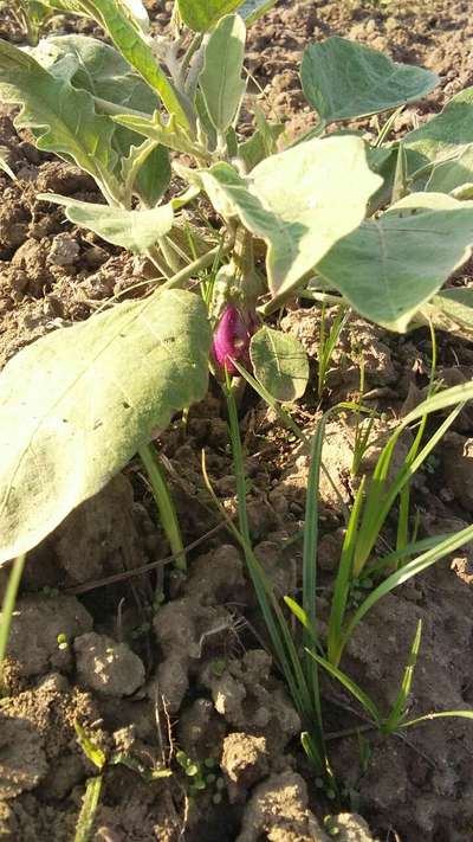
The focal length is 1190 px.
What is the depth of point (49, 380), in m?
0.812
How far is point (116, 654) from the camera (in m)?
0.737
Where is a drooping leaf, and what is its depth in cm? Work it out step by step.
Location: (298, 203)
Edges: (222, 214), (374, 174)
Span in the image = √((374 - 222)² + (214 - 174)²) = 157 px
Actual span ≈ 8.8 cm
Depth = focal length × actual span / span in the image = 1190 × 8.8 / 157 = 66.7 cm
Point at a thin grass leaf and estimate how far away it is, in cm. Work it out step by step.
Location: (390, 494)
Edges: (354, 573), (461, 404)
Span in the image = √((461 - 354)² + (573 - 404)²) = 200 px
Actual span ≈ 13.0 cm
Depth = focal length × actual span / span in the image = 1190 × 13.0 / 200 = 77.3 cm
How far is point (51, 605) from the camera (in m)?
0.769
